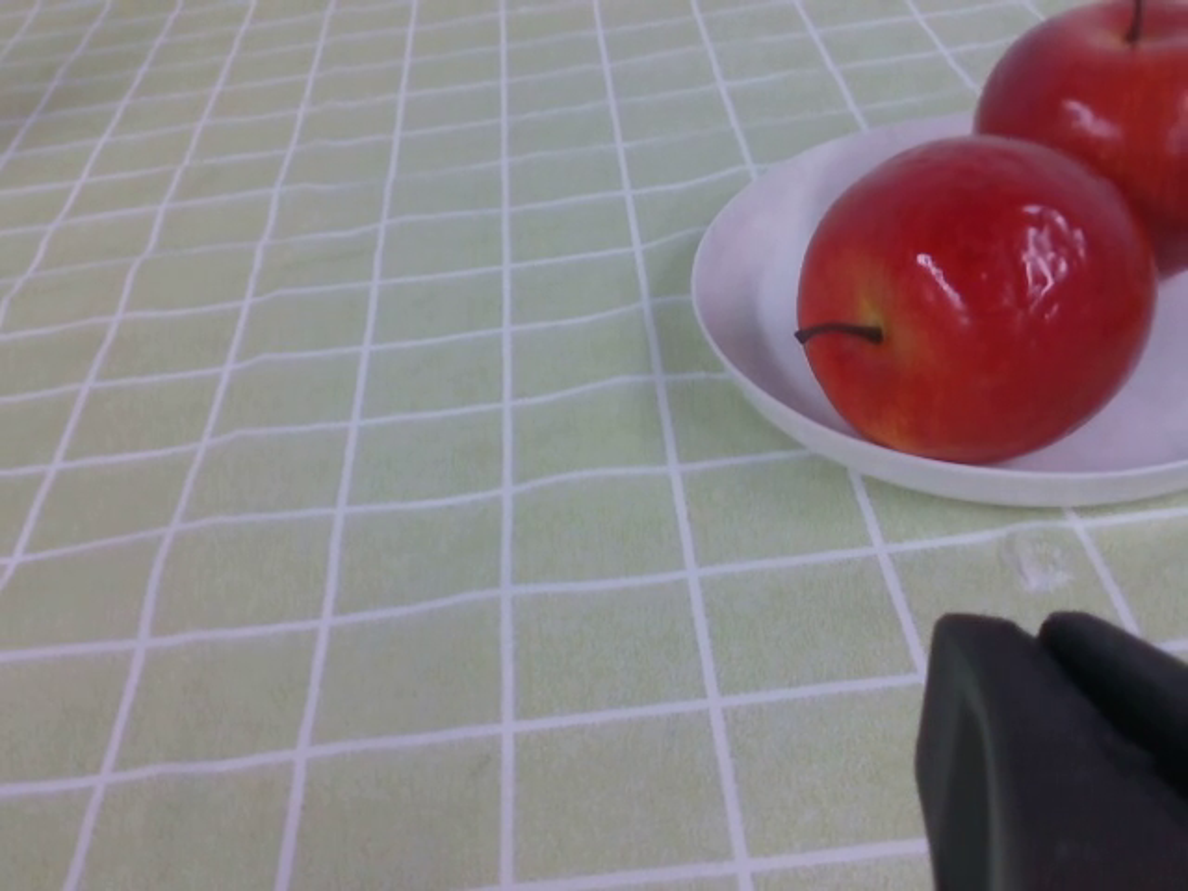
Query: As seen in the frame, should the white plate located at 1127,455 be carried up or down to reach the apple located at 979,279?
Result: up
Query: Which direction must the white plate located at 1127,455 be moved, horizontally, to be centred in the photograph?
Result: left
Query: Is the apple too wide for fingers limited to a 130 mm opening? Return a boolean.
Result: false
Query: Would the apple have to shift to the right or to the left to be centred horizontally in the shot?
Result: left
